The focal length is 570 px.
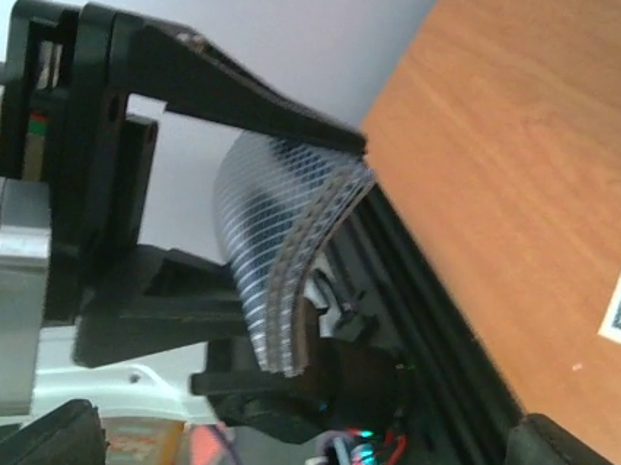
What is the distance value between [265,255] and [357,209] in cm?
41.1

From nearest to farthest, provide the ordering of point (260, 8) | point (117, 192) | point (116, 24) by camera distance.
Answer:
point (116, 24), point (117, 192), point (260, 8)

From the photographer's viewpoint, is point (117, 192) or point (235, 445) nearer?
point (117, 192)

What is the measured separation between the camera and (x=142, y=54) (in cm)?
15.1

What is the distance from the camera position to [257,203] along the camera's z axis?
6.71 inches

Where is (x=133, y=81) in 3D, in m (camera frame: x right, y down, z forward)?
(-0.047, -0.041, 0.153)

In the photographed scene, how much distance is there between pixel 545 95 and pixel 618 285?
15.4cm

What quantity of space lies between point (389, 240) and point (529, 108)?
17.0cm

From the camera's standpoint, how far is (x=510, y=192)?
0.376 meters

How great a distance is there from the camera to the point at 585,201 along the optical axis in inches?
12.82

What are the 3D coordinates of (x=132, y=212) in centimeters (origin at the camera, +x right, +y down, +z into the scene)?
(-6.4, -0.7, 20.6)

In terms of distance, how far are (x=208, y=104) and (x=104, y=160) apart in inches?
1.39

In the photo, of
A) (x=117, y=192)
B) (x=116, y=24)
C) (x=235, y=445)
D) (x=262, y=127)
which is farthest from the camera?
(x=235, y=445)

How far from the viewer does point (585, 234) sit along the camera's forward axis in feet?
1.048

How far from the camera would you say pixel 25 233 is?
10.9 centimetres

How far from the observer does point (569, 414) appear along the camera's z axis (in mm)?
297

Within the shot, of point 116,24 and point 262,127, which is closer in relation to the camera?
point 116,24

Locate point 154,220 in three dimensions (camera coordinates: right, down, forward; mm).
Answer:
(-175, -14, 641)

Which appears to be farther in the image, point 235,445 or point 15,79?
point 235,445

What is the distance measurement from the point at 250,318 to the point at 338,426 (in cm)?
25.1

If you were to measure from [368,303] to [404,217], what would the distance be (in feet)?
0.251

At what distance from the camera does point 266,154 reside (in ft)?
0.608

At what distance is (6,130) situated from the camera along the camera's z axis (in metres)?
0.153
